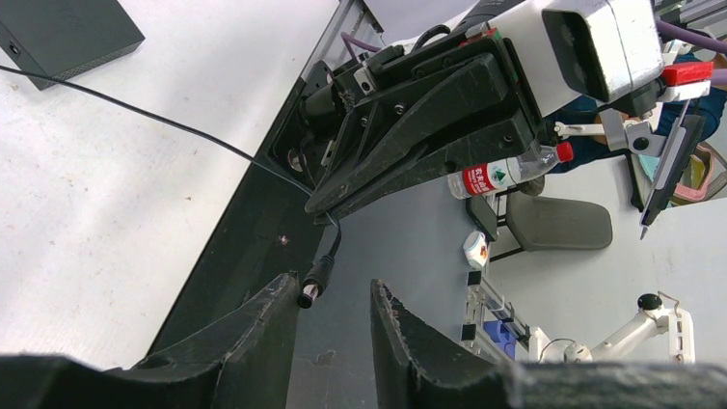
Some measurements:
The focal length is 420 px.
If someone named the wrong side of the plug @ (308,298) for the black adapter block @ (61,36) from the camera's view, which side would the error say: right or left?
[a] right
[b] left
[a] right
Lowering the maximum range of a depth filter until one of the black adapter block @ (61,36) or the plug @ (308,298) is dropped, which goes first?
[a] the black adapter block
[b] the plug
[a] the black adapter block
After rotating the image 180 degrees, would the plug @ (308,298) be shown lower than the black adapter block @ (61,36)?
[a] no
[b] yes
[a] no
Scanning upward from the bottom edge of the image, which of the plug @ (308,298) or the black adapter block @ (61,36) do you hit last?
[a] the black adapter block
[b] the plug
[a] the black adapter block
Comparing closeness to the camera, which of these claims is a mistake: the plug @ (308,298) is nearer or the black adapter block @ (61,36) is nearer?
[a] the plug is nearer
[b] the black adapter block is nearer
[b] the black adapter block is nearer
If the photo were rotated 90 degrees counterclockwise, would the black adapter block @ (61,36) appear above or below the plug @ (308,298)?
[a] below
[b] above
[a] below
